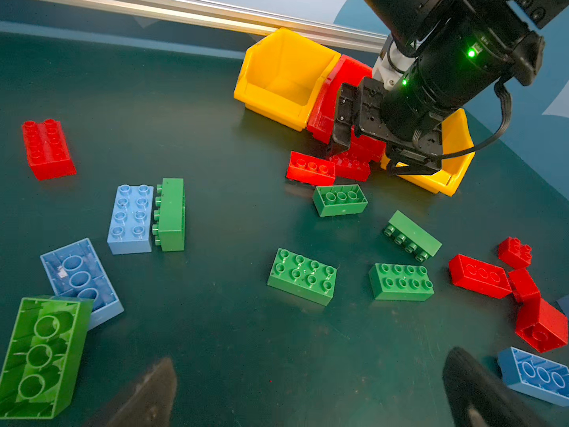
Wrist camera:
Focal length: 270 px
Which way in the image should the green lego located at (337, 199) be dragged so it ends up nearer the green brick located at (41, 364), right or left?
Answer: left
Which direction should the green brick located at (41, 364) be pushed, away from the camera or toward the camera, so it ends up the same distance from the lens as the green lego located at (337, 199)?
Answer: away from the camera
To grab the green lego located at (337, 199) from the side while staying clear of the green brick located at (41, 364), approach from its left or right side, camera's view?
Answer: right
